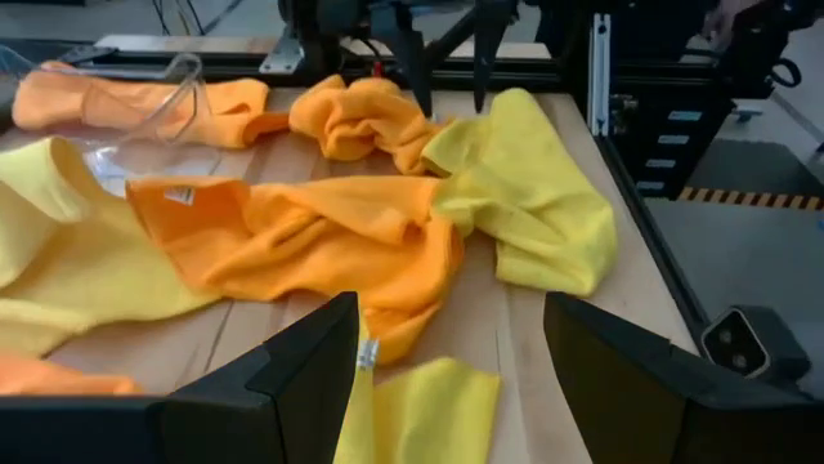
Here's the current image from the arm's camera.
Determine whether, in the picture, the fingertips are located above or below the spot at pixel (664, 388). Above.
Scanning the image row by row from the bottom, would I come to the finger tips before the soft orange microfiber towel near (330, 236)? Yes.
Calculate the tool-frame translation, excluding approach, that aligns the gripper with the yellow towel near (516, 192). 81 millimetres right and 37 millimetres down.
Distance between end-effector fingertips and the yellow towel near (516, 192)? 288 millimetres.
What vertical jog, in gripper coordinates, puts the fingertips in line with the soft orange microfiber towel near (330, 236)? 70 millimetres down.
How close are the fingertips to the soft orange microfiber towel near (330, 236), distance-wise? 271 millimetres.
